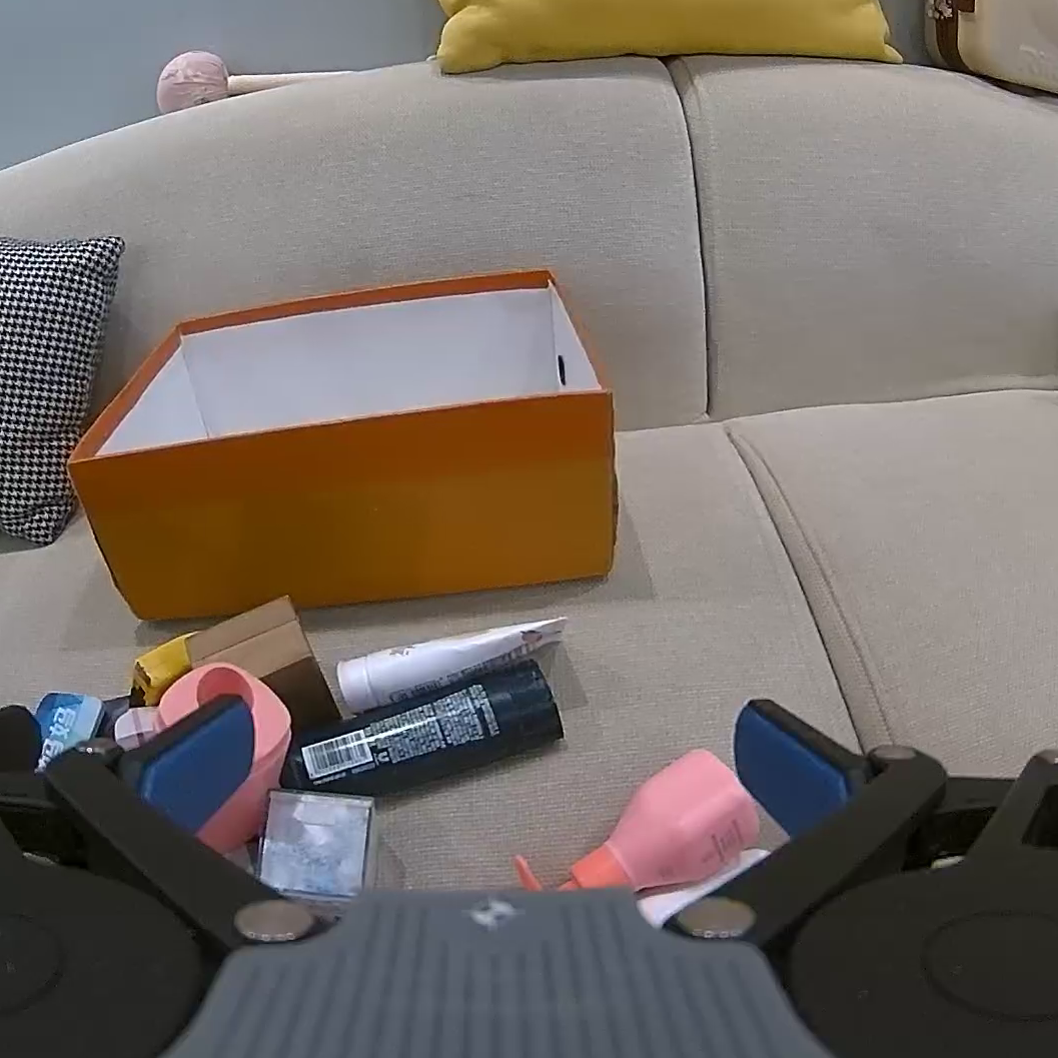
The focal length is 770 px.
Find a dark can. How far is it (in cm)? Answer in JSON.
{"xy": [430, 738], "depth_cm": 30.1}
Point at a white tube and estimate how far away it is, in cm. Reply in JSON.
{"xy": [450, 653], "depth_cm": 31.3}
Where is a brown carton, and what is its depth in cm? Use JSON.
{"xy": [265, 653], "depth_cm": 30.1}
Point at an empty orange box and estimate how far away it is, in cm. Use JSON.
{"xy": [360, 502], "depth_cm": 34.3}
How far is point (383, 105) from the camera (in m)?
0.478
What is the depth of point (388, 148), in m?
0.482
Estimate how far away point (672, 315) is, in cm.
51.9
